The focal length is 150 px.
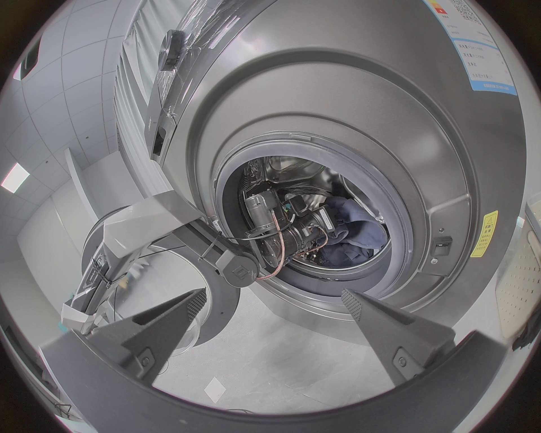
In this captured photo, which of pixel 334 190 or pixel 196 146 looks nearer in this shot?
pixel 196 146

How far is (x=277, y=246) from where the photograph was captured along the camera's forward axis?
225 millimetres

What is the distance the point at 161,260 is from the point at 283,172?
0.450m

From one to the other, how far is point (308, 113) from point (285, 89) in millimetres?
29

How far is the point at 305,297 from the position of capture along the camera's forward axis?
306 millimetres

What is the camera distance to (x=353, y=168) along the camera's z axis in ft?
0.355

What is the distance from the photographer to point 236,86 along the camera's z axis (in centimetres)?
11.5

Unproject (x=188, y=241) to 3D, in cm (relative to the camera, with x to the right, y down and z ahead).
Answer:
(-11.7, 3.6, 19.0)

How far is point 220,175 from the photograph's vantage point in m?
0.210

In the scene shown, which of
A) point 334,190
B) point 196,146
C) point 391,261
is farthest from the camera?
point 334,190

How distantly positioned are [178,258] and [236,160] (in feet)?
0.871

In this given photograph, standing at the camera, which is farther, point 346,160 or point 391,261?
point 391,261

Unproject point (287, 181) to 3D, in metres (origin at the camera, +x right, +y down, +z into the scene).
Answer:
(0.058, -0.121, 0.507)

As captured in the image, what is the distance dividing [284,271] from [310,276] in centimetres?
6.5

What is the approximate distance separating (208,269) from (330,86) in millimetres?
382

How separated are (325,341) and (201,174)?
0.640 m

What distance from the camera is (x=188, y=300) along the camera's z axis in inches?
2.85

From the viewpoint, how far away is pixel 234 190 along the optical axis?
0.885ft

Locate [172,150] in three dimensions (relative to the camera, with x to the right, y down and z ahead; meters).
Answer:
(-0.193, -0.129, 0.237)

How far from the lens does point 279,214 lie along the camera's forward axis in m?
0.227

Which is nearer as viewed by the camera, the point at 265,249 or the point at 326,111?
the point at 326,111

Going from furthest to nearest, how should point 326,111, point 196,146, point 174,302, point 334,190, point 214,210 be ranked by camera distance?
1. point 334,190
2. point 214,210
3. point 196,146
4. point 326,111
5. point 174,302

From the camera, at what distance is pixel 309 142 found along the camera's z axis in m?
0.118
